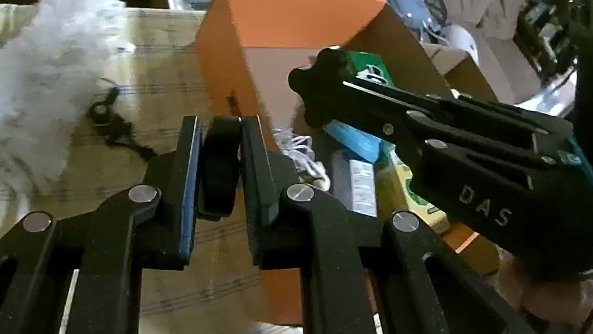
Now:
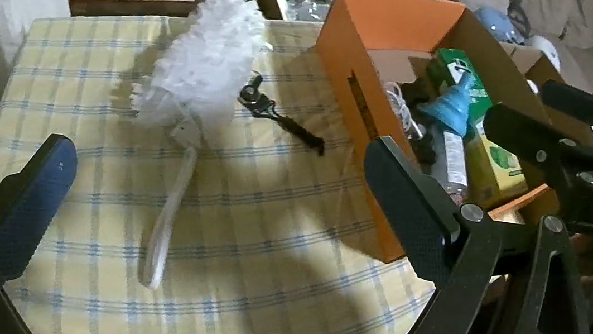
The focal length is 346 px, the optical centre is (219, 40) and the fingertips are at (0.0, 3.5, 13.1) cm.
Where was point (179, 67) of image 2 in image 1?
out of view
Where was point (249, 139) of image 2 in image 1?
[99, 176]
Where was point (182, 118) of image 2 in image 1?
[2, 158]
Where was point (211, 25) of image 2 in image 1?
[48, 27]
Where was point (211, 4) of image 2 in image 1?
out of view
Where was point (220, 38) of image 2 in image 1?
[58, 45]
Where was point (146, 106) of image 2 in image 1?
out of view
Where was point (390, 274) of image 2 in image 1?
out of view
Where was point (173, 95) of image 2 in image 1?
out of view
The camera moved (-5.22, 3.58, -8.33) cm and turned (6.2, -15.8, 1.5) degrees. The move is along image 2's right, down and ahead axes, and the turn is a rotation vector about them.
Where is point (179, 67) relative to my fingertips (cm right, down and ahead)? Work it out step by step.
Match in image 1: out of view, so can't triangulate
Depth by eye: about 30.7 cm
Right of the camera = (x - centre x) * depth / focal length = (179 - 219) * 30.7 / 346 = -3.5 cm
Down from the camera = (y - centre y) * depth / focal length = (67 - 40) * 30.7 / 346 = 2.4 cm
From the fingertips = (right, down, depth) - fingertips = (-3.5, 2.4, 30.7) - (0.0, 3.5, 13.1) = (-3.5, -1.1, 17.6) cm
Would closing now pinch that exact spot? no
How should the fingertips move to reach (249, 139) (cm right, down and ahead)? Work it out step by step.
Match in image 1: (99, 176)
Lens distortion: too large to triangulate
Depth by eye: about 32.5 cm
Right of the camera: about 2.9 cm
Down from the camera: about 9.6 cm
From the fingertips = (right, down, depth) - fingertips = (2.9, 9.6, 32.5) - (0.0, 3.5, 13.1) = (2.9, 6.1, 19.4) cm
Would closing now pinch that exact spot? no
